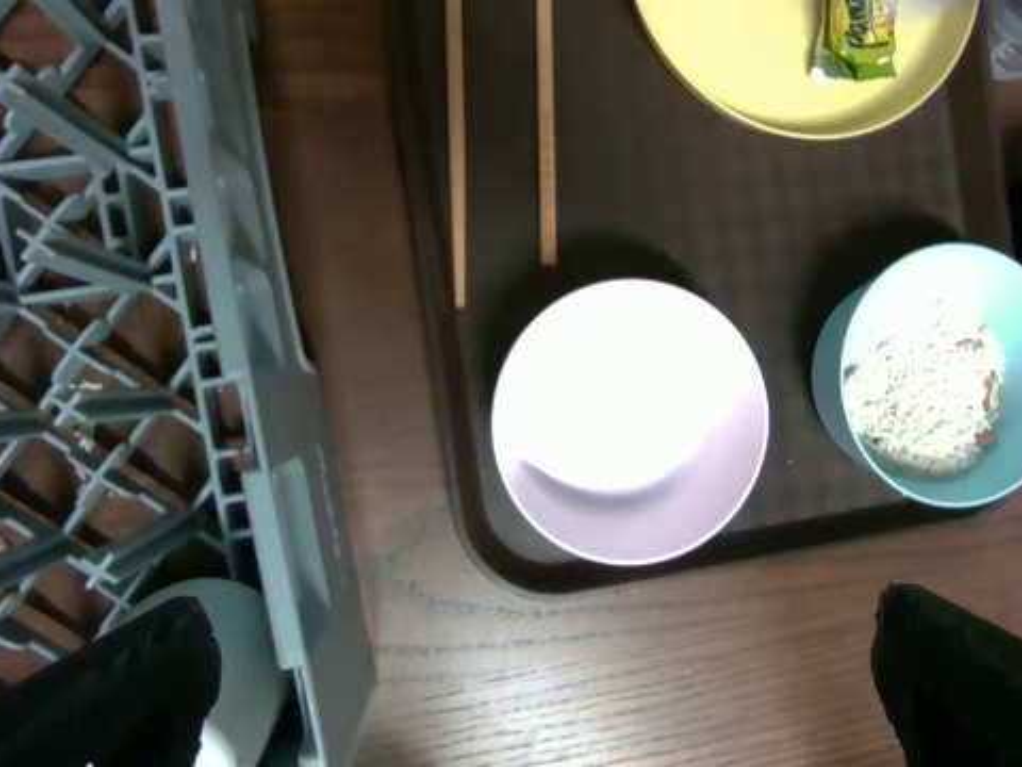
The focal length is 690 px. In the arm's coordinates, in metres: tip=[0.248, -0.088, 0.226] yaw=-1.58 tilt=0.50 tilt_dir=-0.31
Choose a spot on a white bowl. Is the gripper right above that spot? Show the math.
White bowl: pixel (629, 412)
Where the gripper would land: (453, 467)
Error right in the picture ~ 0.084 m
Error up in the picture ~ 0.027 m
Picture right, in the arm's axes = (cos(yaw), sin(yaw)) = (cos(-1.58), sin(-1.58)) = (-0.009, -1.000)
Picture up, in the arm's axes = (-sin(yaw), cos(yaw)) = (1.000, -0.009)
Move = error right * picture right + error up * picture up = 0.084 * (-0.009, -1.000) + 0.027 * (1.000, -0.009) = (0.026, -0.084) m
New position = tip + move = (0.248, -0.088) + (0.026, -0.084) = (0.274, -0.172) m
Distance to move = sqrt(0.026**2 + (-0.084)**2) = 0.088 m
Lined up (within 0.02 m)? 0.088 >= 0.02, so no
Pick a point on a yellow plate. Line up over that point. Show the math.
Yellow plate: pixel (733, 43)
Where the gripper would land: (453, 467)
Error right in the picture ~ 0.136 m
Error up in the picture ~ 0.211 m
Picture right, in the arm's axes = (cos(yaw), sin(yaw)) = (cos(-1.58), sin(-1.58)) = (-0.009, -1.000)
Picture up, in the arm's axes = (-sin(yaw), cos(yaw)) = (1.000, -0.009)
Move = error right * picture right + error up * picture up = 0.136 * (-0.009, -1.000) + 0.211 * (1.000, -0.009) = (0.210, -0.138) m
New position = tip + move = (0.248, -0.088) + (0.210, -0.138) = (0.458, -0.226) m
Distance to move = sqrt(0.210**2 + (-0.138)**2) = 0.251 m
Lined up before moving (within 0.02 m)? 0.251 >= 0.02, so no
